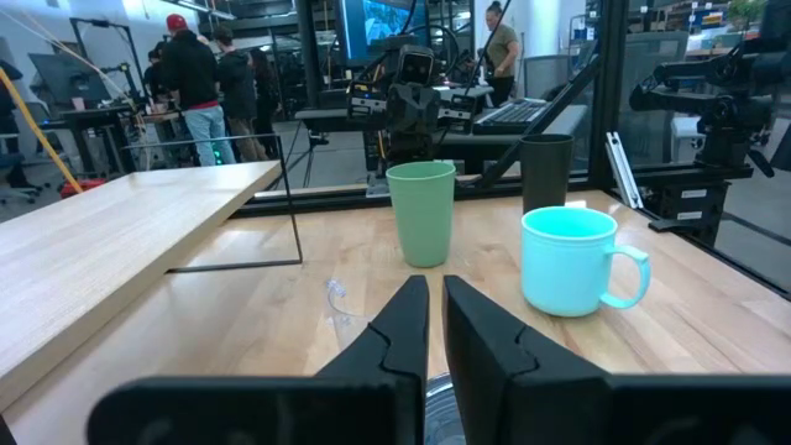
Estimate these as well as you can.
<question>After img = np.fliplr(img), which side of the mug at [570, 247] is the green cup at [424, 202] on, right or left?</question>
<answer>right</answer>
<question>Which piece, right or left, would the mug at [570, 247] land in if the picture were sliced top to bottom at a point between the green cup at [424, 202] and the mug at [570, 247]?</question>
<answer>right</answer>
